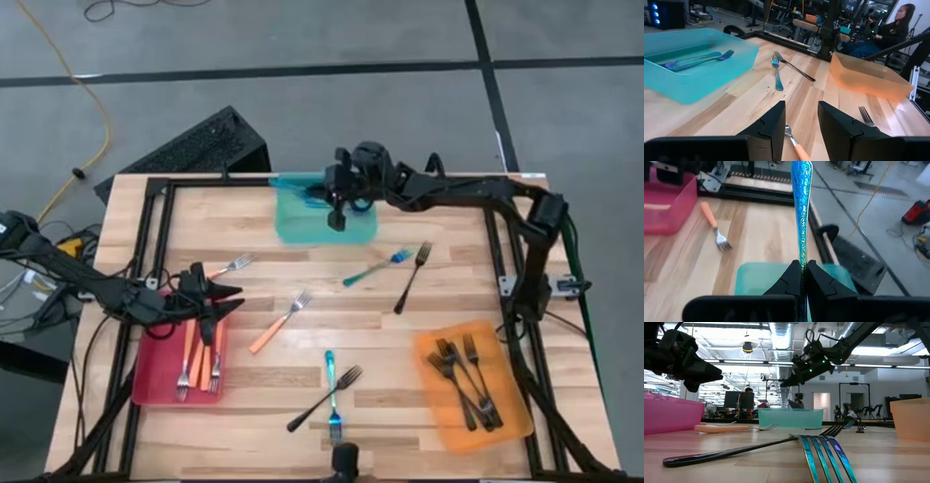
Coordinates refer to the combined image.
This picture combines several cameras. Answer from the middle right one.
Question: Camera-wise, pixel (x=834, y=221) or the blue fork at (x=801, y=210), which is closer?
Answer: the blue fork at (x=801, y=210)

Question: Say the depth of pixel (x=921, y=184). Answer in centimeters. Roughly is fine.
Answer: 389 cm

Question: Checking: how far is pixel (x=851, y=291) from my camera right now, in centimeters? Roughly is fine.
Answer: 6 cm

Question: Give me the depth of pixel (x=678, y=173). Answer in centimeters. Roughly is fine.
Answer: 25 cm

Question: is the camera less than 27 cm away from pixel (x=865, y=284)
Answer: nope

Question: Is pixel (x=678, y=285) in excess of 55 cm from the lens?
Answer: nope

